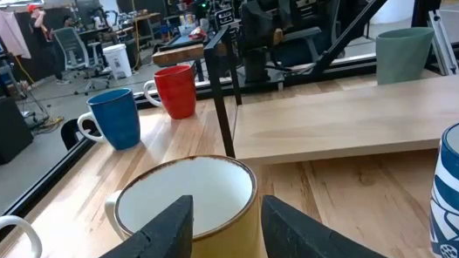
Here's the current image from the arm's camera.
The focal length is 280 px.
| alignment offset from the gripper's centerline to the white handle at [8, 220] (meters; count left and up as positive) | 0.203, -0.095 |
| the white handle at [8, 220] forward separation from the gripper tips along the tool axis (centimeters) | 13.9 |
